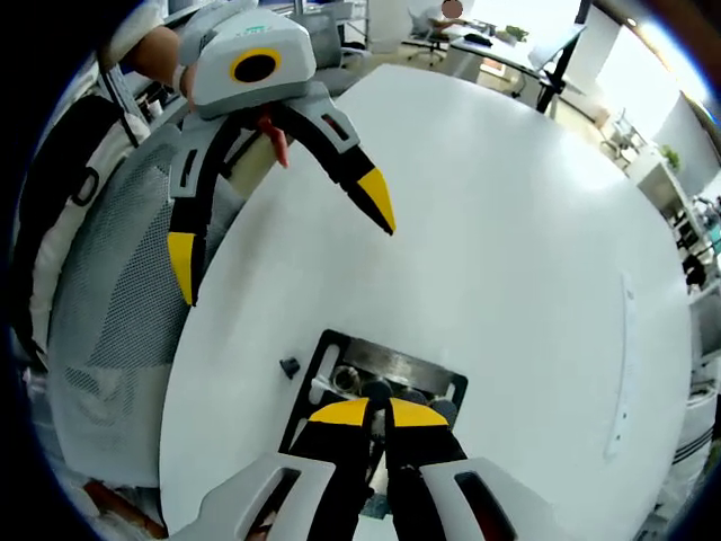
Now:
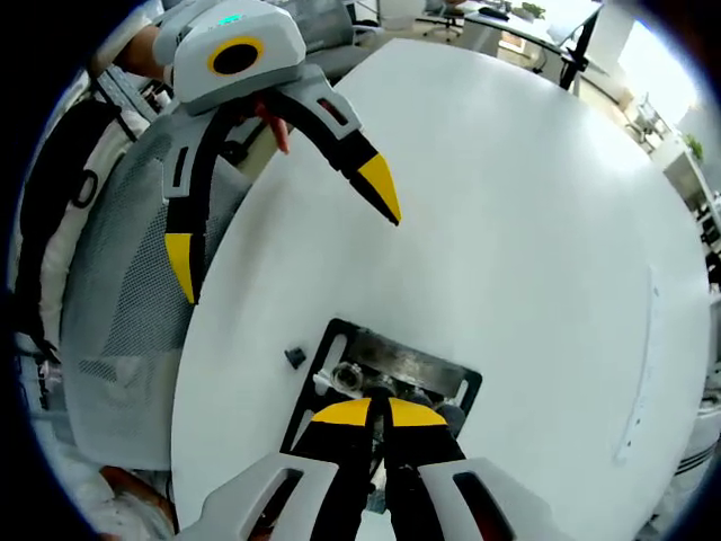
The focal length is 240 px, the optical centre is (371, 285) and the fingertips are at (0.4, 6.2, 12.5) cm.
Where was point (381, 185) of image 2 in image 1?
[378, 196]
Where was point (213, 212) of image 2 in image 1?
[213, 219]
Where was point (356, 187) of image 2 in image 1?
[353, 199]
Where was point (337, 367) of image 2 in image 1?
[334, 372]
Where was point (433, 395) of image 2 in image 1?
[425, 393]
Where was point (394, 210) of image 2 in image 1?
[390, 220]
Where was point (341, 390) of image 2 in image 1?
[338, 392]
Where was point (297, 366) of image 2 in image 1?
[292, 375]
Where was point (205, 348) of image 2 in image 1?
[198, 355]
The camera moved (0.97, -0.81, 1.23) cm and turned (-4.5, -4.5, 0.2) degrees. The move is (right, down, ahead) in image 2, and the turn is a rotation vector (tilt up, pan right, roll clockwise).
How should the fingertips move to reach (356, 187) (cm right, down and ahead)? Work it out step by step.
Match in image 1: (353, 199)
Lens distortion: small
With the camera's turn undone = (353, 199) rotated by (4.5, 4.5, -0.2) degrees = (371, 177)
Shift in x = 371 − 356 = 15 px
Pixels from centre = 371 − 371 = 0 px
Depth = (focal length × move right − pixels from centre × move ahead) ÷ shift = (240 × 0.97 − 0 × 1.23) ÷ 15 = (232.8 − 0) ÷ 15 = 232.8 ÷ 15 = 15.5 cm
Right of the camera ≈ -1.0 cm
Down from the camera ≈ -6.7 cm
Offset = (right, down, depth) − fingertips = (-1.0, -6.7, 15.5) − (0.4, 6.2, 12.5) = (-1.4, -12.9, 3.0) cm
Between the fingers? no
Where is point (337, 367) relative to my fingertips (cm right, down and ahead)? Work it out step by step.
Match in image 1: (334, 372)
Lens distortion: small
With the camera's turn undone = (334, 372) rotated by (4.5, 4.5, -0.2) degrees = (354, 351)
Shift in x = 354 − 337 = 17 px
Pixels from centre = 354 − 371 = -17 px
Depth = (focal length × move right − pixels from centre × move ahead) ÷ shift = (240 × 0.97 − (-17) × 1.23) ÷ 17 = (232.8 − (-20.91)) ÷ 17 = 253.71 ÷ 17 = 14.9 cm
Right of the camera ≈ -2.2 cm
Down from the camera ≈ 5.4 cm
Offset = (right, down, depth) − fingertips = (-2.2, 5.4, 14.9) − (0.4, 6.2, 12.5) = (-2.6, -0.8, 2.4) cm
Between the fingers? no
